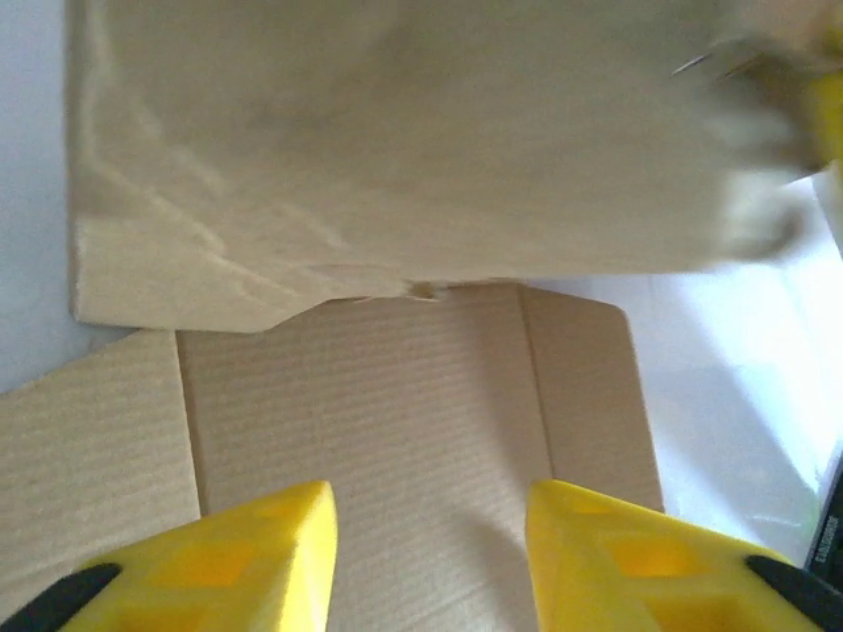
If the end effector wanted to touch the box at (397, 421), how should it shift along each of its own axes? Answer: Left: 1.1 cm, down: 4.2 cm, forward: 8.1 cm.
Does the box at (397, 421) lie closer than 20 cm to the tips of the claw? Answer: Yes.
